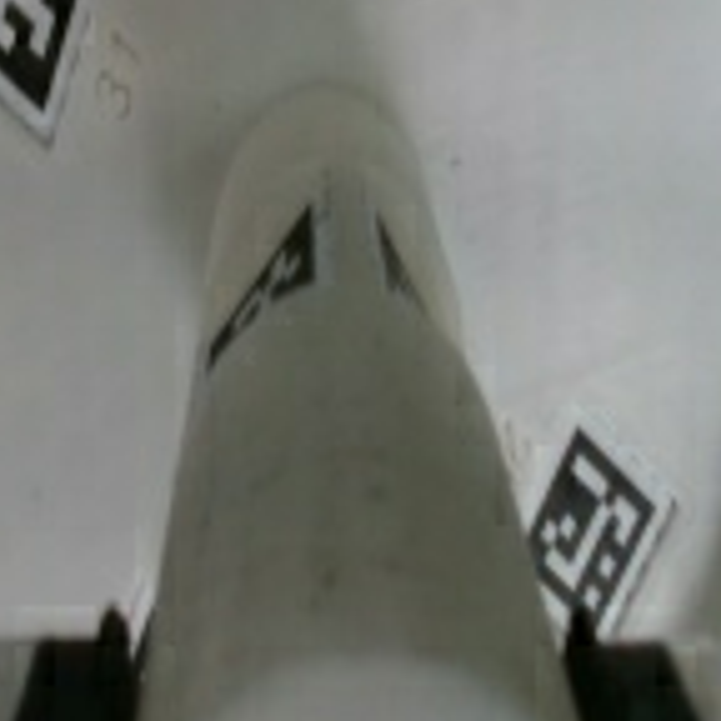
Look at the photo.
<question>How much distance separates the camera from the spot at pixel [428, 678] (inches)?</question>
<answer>2.5in</answer>
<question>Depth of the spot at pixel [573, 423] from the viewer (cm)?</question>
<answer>15.8cm</answer>
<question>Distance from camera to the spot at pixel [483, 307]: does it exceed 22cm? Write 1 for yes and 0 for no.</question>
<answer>0</answer>
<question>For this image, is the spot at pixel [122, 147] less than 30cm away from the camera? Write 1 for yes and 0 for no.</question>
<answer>1</answer>
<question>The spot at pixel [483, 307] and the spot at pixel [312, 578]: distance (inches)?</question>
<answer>3.6in</answer>
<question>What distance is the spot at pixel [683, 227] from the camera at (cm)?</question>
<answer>15.1cm</answer>
